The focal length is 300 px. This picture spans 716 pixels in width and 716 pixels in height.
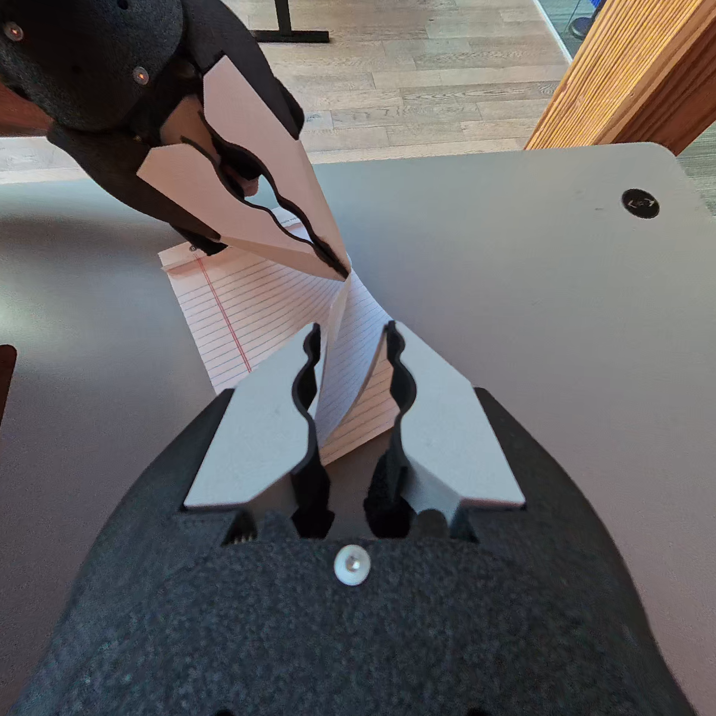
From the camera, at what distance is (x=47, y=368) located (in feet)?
0.671

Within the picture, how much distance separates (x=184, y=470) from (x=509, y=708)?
0.227 ft

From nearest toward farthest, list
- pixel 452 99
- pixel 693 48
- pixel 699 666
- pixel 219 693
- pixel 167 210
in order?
pixel 219 693 → pixel 167 210 → pixel 699 666 → pixel 693 48 → pixel 452 99

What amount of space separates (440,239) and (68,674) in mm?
281

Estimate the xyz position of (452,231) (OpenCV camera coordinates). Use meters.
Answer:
(0.082, -0.110, 0.259)

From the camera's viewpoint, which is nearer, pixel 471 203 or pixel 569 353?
pixel 569 353

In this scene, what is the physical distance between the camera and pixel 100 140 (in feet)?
0.409

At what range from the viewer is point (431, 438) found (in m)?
0.077

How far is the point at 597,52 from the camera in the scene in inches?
17.88

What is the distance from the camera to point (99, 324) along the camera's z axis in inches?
8.53

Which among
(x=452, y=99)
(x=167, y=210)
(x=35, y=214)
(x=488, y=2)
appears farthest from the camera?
(x=488, y=2)

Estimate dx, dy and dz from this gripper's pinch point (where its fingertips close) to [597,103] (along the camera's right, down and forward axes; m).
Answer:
(0.371, -0.378, 0.312)

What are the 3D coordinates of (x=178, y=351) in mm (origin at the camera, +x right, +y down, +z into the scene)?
(-127, -5, 213)

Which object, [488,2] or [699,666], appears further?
[488,2]

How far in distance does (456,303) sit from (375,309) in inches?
2.86

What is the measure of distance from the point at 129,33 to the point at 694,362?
15.02 inches

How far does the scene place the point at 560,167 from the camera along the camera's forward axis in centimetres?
28.9

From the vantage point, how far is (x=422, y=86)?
189.2 centimetres

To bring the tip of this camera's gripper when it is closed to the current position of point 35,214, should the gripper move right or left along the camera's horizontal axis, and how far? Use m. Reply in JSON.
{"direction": "left", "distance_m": 0.262}

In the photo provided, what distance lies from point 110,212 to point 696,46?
668mm

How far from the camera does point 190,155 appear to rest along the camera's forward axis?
13.1 cm

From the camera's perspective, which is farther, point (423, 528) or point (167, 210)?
point (167, 210)

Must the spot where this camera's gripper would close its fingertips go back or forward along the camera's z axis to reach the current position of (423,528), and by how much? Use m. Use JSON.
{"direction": "back", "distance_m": 0.095}

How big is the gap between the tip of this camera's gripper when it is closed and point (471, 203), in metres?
0.200

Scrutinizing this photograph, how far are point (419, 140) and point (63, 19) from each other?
2.031 metres

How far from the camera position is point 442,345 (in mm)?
223

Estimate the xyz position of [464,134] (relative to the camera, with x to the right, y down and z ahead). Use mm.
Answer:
(627, -1316, 1769)
